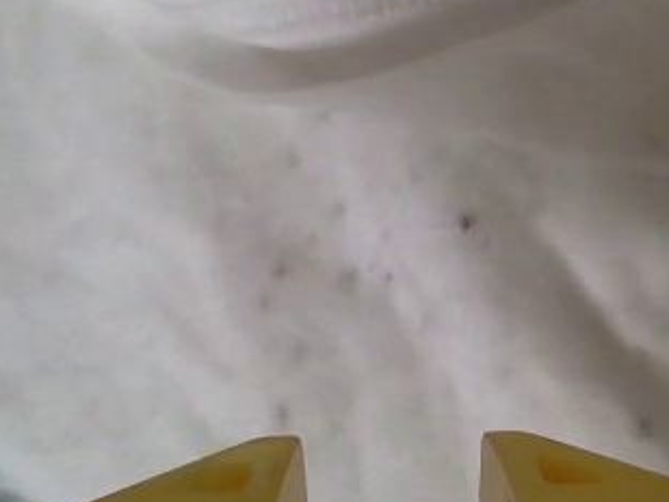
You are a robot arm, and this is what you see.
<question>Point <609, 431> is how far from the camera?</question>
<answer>12.7cm</answer>
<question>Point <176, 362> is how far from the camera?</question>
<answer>16.7cm</answer>
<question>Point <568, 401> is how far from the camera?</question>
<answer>12.9cm</answer>
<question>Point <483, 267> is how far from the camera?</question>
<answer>13.4cm</answer>
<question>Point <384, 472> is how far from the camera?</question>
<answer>14.7cm</answer>
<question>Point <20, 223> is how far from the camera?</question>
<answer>18.4cm</answer>
